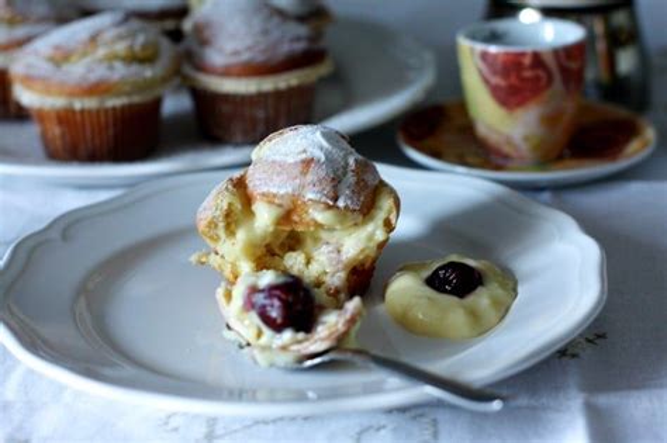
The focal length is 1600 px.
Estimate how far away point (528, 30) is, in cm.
76.7
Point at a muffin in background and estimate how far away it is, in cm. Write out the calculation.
Pixel: (97, 87)
Edges: (30, 111), (178, 58)
Size in pixels = √((178 − 30)² + (111 − 58)²) = 157 px
True size ≈ 7.5 cm
Depth = focal length × true size / size in pixels = 1600 × 7.5 / 157 = 76.4 cm
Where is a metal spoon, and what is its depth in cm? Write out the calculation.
Pixel: (415, 374)
Edges: (300, 363), (503, 404)
Size in pixels = √((503 − 300)² + (404 − 363)²) = 207 px
True size ≈ 7.0 cm
Depth = focal length × true size / size in pixels = 1600 × 7.0 / 207 = 54.1 cm
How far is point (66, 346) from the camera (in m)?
0.582
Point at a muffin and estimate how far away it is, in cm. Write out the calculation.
Pixel: (301, 214)
Edges: (197, 217), (397, 211)
Size in pixels = √((397 − 197)² + (217 − 211)²) = 200 px
True size ≈ 7.7 cm
Depth = focal length × true size / size in pixels = 1600 × 7.7 / 200 = 61.6 cm
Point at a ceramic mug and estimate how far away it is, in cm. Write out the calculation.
Pixel: (522, 86)
Edges: (519, 20), (524, 163)
Size in pixels = √((524 − 519)² + (163 − 20)²) = 143 px
True size ≈ 6.7 cm
Depth = focal length × true size / size in pixels = 1600 × 6.7 / 143 = 75.0 cm
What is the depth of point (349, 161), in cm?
62.3
